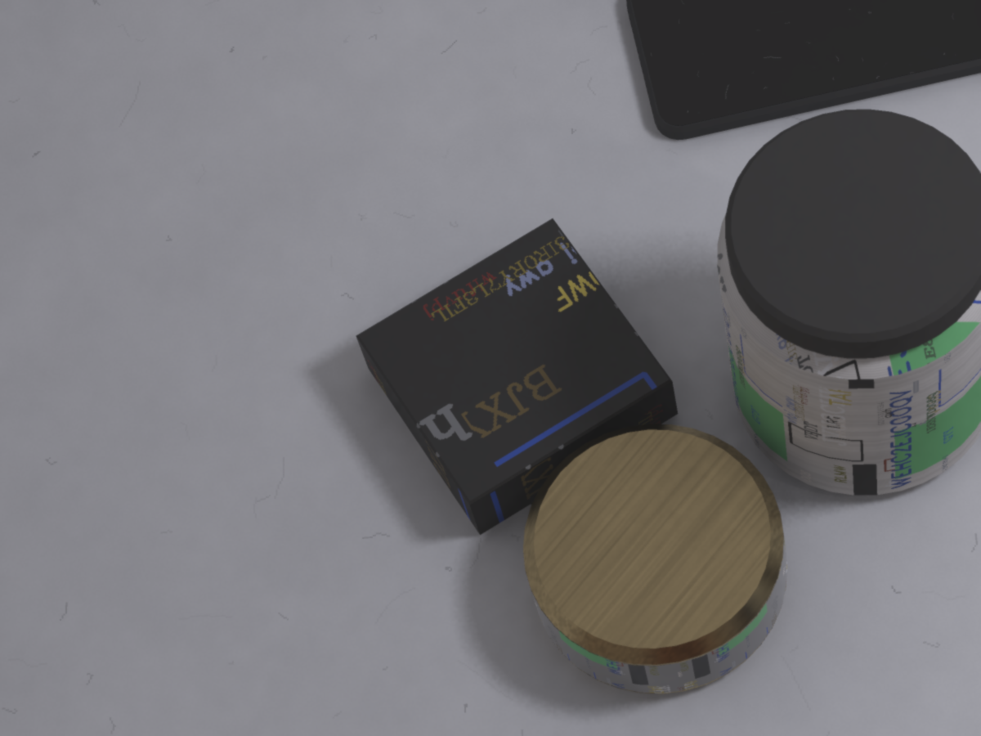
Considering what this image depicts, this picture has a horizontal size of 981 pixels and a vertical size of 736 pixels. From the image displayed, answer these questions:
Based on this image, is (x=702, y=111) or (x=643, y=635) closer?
(x=643, y=635)

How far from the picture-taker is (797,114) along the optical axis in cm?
102.5

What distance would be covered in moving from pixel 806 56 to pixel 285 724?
305 millimetres

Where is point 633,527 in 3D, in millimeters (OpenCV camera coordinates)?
(47, 52, 924)

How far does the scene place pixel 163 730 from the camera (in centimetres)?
95.2

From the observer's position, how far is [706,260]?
3.296 feet

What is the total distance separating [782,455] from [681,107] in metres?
0.15

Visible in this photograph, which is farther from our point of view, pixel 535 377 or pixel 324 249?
pixel 324 249

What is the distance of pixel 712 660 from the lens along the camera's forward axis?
91.4 cm

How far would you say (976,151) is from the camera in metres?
1.01

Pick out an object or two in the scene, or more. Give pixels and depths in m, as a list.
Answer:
- box (514,371): 0.965 m
- can (656,558): 0.919 m

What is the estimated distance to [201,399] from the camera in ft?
3.30

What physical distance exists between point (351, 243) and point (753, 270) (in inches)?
8.02

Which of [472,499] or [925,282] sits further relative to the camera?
[472,499]

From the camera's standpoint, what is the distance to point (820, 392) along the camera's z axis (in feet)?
2.91

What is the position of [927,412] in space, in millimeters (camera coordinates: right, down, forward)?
(139, 14, 902)

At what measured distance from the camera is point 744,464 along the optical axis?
93.1cm

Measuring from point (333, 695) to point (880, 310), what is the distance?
9.08 inches
